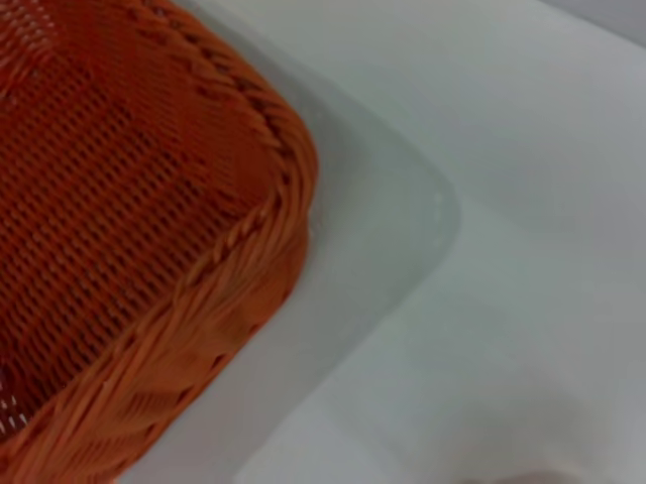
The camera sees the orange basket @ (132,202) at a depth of 14.9in.
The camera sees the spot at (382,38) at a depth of 15.4in.
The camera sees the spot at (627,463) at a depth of 10.5in.
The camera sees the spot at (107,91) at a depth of 16.3in.
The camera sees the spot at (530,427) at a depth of 11.2in.
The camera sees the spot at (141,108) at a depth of 15.1in.
